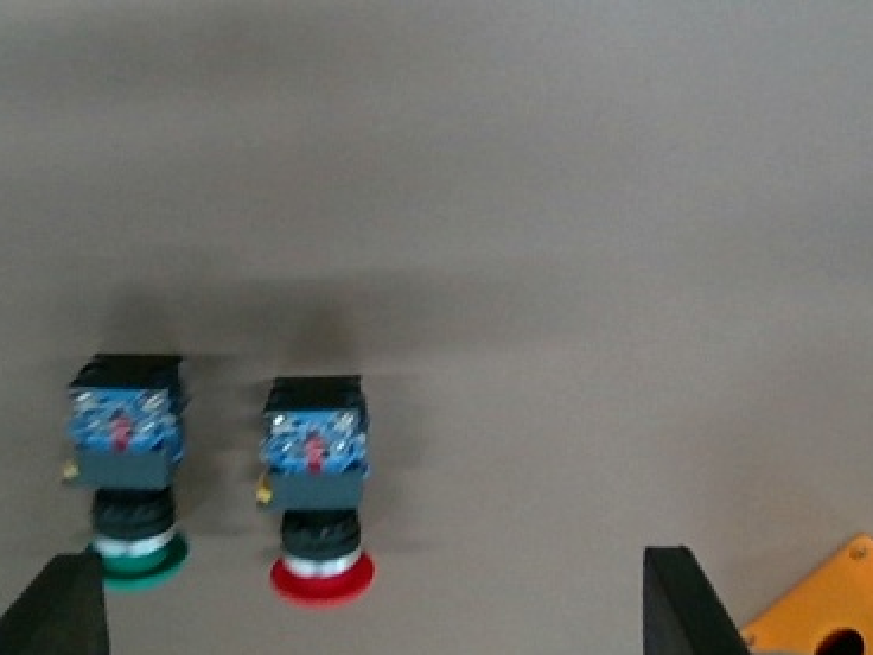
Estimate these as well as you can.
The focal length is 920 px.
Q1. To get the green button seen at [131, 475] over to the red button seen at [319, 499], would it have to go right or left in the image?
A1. right

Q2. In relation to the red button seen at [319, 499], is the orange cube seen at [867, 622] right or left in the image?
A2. right

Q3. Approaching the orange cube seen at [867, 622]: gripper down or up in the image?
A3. down

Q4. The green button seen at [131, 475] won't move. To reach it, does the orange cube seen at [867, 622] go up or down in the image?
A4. up

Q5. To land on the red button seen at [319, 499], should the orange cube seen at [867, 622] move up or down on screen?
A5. up

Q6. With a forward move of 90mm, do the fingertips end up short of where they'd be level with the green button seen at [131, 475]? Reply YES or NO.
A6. YES

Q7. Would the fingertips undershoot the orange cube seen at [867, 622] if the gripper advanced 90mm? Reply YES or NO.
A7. YES

